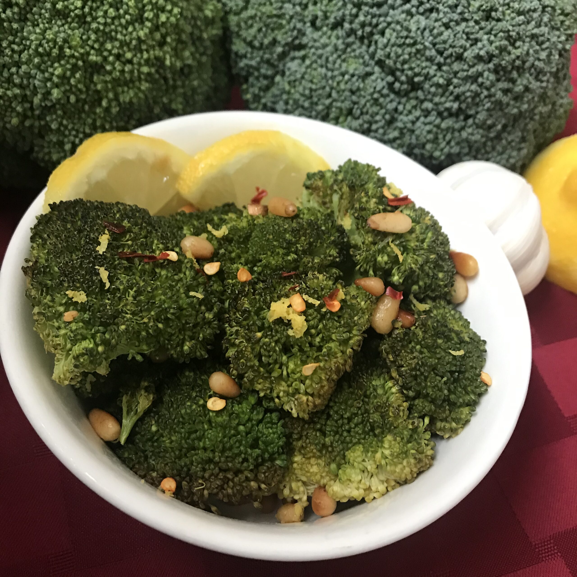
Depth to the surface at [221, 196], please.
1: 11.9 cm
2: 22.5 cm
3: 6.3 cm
2
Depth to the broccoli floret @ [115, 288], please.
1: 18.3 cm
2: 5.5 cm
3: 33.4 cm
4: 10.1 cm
1
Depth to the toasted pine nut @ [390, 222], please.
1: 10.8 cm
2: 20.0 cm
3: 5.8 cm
2
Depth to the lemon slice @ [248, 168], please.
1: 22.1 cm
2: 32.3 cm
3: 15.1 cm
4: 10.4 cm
1
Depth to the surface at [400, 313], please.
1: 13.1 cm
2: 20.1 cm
2
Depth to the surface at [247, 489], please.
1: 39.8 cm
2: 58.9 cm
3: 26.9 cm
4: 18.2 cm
4
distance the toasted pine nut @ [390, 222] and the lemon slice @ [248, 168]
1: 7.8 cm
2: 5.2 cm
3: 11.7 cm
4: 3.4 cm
2
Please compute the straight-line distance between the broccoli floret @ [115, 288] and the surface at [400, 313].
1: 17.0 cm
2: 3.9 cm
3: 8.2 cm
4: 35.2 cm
3
